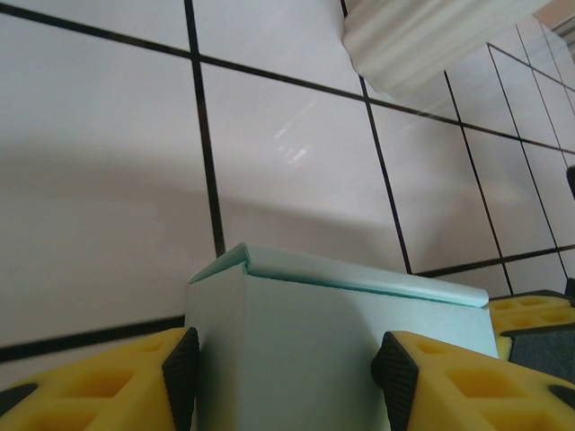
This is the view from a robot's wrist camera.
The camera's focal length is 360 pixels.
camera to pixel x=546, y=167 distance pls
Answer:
The camera is 33.1 cm from pixel x=546, y=167.
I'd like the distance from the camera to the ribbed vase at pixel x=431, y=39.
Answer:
Close to 17.0 cm.
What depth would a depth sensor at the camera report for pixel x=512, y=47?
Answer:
Its depth is about 37.2 cm.
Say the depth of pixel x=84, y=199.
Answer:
About 10.4 cm from the camera.
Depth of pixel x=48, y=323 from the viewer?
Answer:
Estimated at 9.1 cm.
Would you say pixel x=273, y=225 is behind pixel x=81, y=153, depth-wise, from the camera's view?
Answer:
Yes.
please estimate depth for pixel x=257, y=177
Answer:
Close to 14.1 cm.
